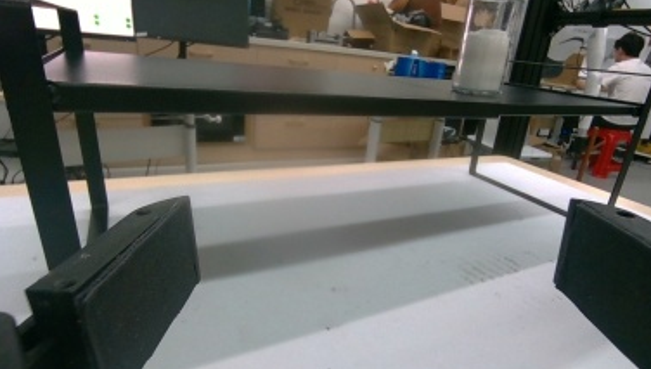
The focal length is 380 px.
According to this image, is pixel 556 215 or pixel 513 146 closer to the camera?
pixel 556 215

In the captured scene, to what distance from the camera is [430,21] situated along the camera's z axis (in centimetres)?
326.7

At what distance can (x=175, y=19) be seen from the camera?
5.943 ft

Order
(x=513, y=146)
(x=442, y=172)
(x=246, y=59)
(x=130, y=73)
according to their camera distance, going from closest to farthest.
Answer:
(x=130, y=73), (x=442, y=172), (x=513, y=146), (x=246, y=59)

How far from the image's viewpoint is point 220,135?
283.4 centimetres

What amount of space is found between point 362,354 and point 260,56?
9.047 ft

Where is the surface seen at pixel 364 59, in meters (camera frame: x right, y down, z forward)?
(0.321, -1.019, 3.062)

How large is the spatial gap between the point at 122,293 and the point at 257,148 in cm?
297.7

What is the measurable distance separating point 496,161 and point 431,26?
9.160 ft

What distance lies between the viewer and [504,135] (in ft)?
5.062

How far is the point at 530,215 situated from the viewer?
1.871 feet

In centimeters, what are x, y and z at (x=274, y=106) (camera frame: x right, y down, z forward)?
(-3.3, -5.0, 24.3)

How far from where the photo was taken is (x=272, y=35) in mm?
2883

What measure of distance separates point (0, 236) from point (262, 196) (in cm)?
28.5

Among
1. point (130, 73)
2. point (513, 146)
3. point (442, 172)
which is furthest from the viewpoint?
point (513, 146)

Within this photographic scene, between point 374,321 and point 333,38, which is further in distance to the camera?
point 333,38

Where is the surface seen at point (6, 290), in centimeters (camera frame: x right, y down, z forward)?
(-25.4, 8.4, 30.5)

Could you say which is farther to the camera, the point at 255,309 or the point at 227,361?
the point at 255,309

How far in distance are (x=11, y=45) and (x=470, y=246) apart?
1.464 ft

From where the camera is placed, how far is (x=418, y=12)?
323.5cm

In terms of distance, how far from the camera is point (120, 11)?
1.638m

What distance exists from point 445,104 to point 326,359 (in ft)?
0.732

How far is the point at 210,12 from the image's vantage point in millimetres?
1891
